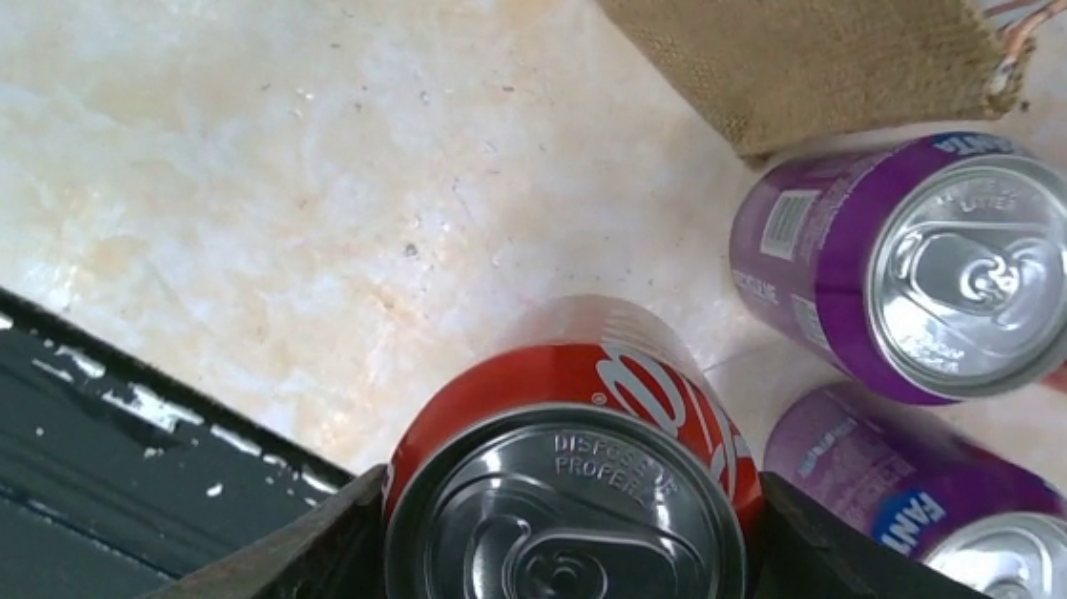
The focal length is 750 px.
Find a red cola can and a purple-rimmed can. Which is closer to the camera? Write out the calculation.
Red cola can: at (573, 496), depth ≈ 10.9 cm
Purple-rimmed can: at (934, 262), depth ≈ 16.1 cm
Comparison: 10.9 < 16.1
Closer: red cola can
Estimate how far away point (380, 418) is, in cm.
27.7
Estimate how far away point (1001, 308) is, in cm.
16.4
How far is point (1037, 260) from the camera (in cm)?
16.3
